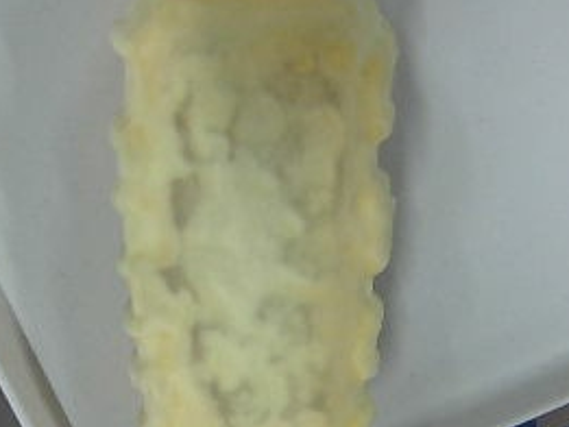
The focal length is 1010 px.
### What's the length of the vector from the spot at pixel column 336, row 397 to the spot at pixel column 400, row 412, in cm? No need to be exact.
Around 6 centimeters.

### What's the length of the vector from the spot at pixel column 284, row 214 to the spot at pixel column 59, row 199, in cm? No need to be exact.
Around 7 centimeters.

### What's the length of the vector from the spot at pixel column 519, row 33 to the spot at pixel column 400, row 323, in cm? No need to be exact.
Around 9 centimeters.

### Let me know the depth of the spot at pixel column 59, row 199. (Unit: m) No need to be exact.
Around 0.27 meters.

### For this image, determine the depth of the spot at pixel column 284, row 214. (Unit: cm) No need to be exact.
Around 24 centimeters.

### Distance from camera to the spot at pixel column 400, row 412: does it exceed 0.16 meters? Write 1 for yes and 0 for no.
1

